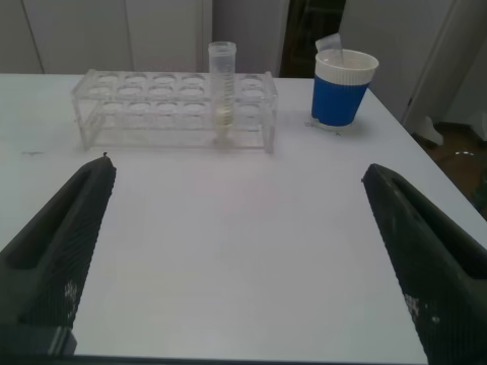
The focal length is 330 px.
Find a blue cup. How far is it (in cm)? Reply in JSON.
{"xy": [343, 90], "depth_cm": 41.5}
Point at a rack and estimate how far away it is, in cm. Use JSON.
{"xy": [174, 106], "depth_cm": 39.6}
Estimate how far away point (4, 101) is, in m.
0.518
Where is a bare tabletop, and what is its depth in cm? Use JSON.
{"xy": [234, 203], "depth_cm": 34.2}
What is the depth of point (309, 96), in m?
0.543
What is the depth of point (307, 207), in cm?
34.0
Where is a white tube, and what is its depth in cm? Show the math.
Location: (222, 86)
Edges: (222, 42), (222, 144)
Apparent size = 144 - 42 = 102 px
Real size ≈ 12.1 cm
Distance = focal length · real size / apparent size = 330 · 12.1 / 102 = 39.1 cm
